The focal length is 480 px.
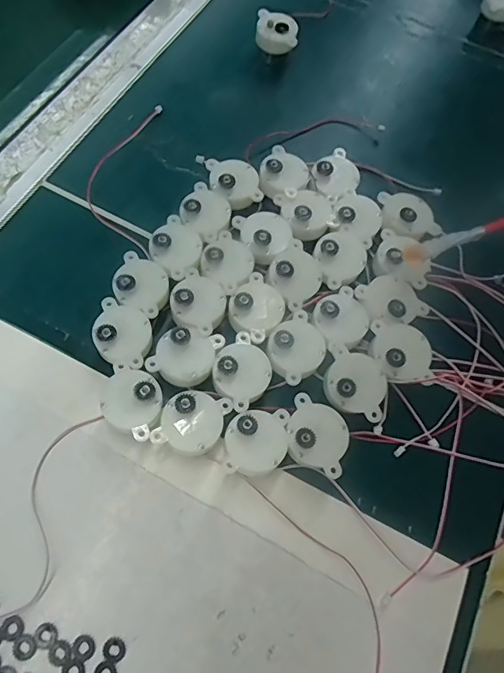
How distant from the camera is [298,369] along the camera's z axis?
267mm

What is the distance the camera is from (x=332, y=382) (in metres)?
0.267

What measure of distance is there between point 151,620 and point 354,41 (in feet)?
1.525

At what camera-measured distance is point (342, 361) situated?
271 mm

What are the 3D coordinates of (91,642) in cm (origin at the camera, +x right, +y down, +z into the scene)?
(-7.6, 14.5, 22.0)

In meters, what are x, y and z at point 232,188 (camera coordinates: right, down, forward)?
(-0.014, -0.096, 0.311)

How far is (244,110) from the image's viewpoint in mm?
380

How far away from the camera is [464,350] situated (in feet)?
1.014

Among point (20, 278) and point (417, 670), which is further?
point (20, 278)

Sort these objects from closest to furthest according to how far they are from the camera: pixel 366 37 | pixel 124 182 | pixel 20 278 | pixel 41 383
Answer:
pixel 41 383
pixel 20 278
pixel 124 182
pixel 366 37

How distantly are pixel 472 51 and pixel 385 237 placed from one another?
0.249m

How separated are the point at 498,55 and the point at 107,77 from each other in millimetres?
336

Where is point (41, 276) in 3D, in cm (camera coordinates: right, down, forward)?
(-13.5, -3.9, 29.9)

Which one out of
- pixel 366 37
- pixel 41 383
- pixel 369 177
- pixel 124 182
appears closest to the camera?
pixel 41 383

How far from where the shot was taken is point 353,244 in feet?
1.006

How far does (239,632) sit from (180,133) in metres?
0.325

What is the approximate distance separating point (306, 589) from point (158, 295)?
174 mm

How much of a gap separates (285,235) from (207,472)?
15.1cm

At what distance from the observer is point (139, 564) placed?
23.7 cm

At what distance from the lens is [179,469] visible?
26.0cm

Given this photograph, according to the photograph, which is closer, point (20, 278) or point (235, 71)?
point (20, 278)

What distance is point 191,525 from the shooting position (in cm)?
24.8

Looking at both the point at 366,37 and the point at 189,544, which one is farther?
the point at 366,37
